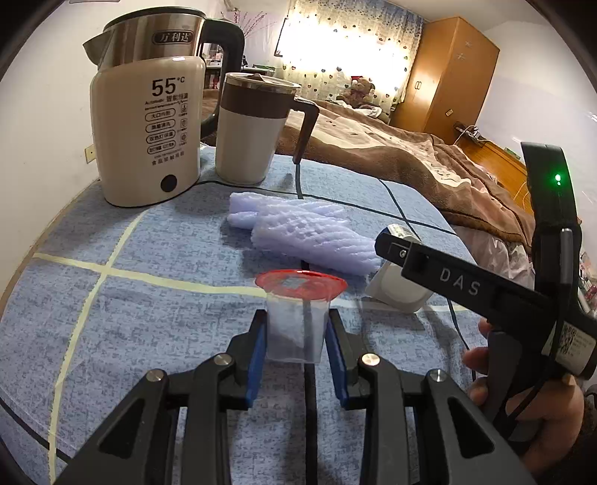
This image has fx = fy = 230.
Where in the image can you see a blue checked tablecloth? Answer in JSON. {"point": [112, 316]}
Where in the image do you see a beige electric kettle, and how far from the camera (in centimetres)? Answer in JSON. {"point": [149, 134], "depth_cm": 16}
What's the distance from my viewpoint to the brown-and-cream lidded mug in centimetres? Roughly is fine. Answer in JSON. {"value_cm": 22}
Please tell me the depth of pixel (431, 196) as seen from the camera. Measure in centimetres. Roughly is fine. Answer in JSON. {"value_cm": 54}
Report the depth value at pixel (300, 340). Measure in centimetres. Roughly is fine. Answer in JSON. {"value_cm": 12}
